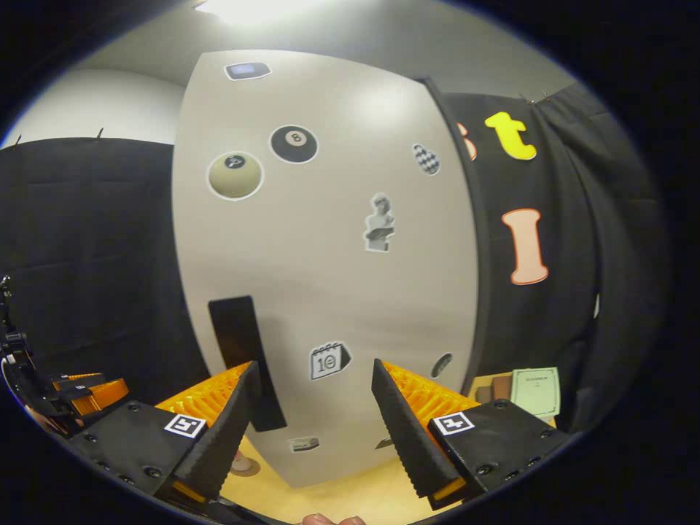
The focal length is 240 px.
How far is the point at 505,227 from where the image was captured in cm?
73.3

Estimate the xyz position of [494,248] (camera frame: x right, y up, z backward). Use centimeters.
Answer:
(53.9, 6.2, -74.6)

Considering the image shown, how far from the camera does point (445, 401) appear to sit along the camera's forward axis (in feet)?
0.302

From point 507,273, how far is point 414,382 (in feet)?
2.740

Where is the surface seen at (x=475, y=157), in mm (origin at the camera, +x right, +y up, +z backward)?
(520, 469, -752)

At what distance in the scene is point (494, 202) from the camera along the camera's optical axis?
2.434 feet

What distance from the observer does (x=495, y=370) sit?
2.433ft

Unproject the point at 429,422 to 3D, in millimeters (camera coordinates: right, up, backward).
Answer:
(37, -75, -72)

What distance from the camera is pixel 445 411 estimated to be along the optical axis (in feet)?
0.271

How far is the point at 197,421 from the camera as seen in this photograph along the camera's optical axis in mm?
56

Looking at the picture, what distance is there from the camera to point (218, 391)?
0.093 meters

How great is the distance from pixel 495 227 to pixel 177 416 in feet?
3.120

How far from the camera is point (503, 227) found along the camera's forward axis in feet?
2.413

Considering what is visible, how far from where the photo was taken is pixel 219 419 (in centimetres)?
6.6
